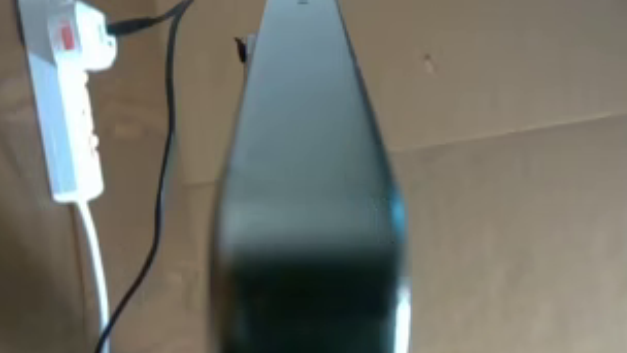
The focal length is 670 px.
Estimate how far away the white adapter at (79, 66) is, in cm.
52.3
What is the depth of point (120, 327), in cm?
64.3
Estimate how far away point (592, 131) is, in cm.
90.9
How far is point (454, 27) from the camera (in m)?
0.921
